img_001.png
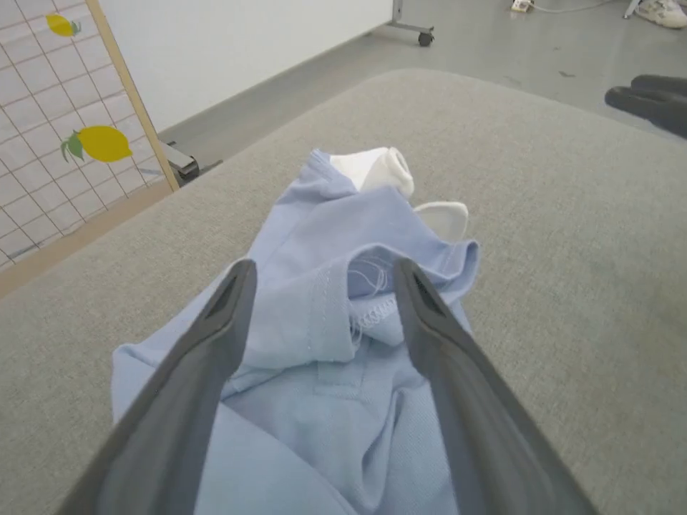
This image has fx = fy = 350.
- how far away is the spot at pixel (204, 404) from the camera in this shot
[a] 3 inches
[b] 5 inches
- [a] 3 inches
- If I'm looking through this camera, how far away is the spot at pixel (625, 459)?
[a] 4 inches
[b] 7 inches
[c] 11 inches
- [b] 7 inches
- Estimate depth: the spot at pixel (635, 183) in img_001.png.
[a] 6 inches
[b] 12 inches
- [b] 12 inches
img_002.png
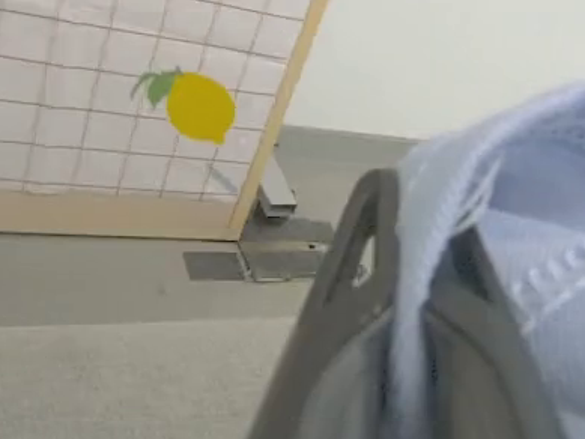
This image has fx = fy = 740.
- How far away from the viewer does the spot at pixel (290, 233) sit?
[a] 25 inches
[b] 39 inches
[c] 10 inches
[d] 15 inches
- [b] 39 inches
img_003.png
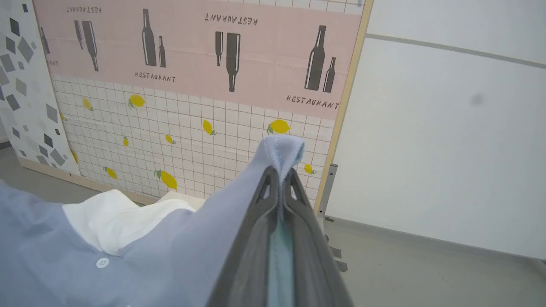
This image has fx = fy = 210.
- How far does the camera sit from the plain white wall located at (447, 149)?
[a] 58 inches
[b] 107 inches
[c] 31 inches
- [c] 31 inches
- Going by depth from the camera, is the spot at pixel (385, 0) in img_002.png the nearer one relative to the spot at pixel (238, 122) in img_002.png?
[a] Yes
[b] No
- [b] No
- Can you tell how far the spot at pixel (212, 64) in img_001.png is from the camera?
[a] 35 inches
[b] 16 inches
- [a] 35 inches
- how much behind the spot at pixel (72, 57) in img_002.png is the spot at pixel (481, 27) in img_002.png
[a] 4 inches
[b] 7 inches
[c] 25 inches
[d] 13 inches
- [d] 13 inches
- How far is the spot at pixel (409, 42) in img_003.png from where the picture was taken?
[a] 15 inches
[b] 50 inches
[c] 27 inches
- [c] 27 inches
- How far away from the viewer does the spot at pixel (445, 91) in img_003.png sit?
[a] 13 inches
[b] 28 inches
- [b] 28 inches
